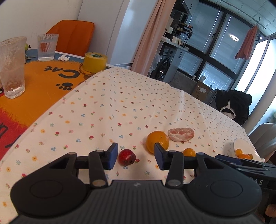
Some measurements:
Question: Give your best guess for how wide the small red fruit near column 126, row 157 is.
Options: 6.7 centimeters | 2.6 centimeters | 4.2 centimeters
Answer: 2.6 centimeters

